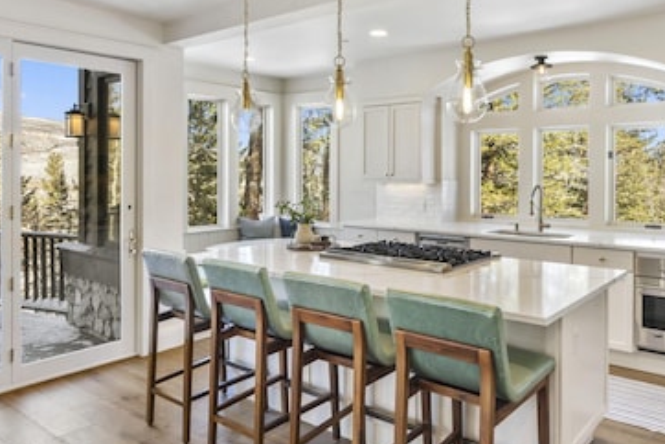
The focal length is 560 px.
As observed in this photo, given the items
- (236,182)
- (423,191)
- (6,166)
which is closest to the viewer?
(6,166)

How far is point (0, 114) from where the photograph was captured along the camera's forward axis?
3.84 m

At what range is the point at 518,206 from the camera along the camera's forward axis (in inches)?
208

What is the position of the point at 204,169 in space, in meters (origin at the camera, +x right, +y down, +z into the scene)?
(-1.45, -0.62, 6.55)

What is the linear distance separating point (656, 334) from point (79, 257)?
4236mm

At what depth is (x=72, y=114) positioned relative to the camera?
4218 millimetres

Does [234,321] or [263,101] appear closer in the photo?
[234,321]

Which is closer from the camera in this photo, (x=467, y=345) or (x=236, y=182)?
(x=467, y=345)

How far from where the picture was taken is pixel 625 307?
3933 mm

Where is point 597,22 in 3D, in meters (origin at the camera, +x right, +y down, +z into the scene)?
(2.11, -1.58, 4.18)

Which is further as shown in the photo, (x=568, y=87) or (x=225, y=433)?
(x=568, y=87)

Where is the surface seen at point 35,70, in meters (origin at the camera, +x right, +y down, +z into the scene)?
(-2.03, -1.06, 3.98)

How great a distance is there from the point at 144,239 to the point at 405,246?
2288 mm

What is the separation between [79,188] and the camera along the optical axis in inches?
170

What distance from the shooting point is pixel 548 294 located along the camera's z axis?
226 cm

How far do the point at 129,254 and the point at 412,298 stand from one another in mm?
3166

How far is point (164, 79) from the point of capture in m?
4.64

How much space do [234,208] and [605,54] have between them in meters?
4.30

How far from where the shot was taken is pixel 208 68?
616cm

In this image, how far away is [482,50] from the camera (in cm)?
490

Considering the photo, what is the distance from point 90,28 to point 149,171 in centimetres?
114

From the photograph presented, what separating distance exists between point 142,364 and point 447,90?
3.62 m

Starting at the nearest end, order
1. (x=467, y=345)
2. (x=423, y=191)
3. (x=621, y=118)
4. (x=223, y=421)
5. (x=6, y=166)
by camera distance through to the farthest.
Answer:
1. (x=467, y=345)
2. (x=223, y=421)
3. (x=6, y=166)
4. (x=621, y=118)
5. (x=423, y=191)
